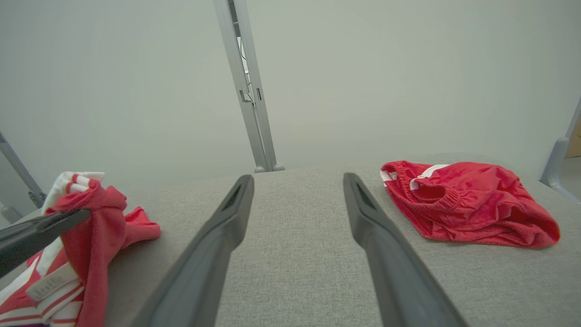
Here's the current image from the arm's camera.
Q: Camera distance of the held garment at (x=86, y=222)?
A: 20.4 cm
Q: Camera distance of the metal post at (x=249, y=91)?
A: 68.2 cm
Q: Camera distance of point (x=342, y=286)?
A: 22.6 cm
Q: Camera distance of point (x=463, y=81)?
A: 62.4 cm
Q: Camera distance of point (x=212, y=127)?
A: 73.7 cm
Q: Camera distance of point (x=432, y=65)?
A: 61.2 cm
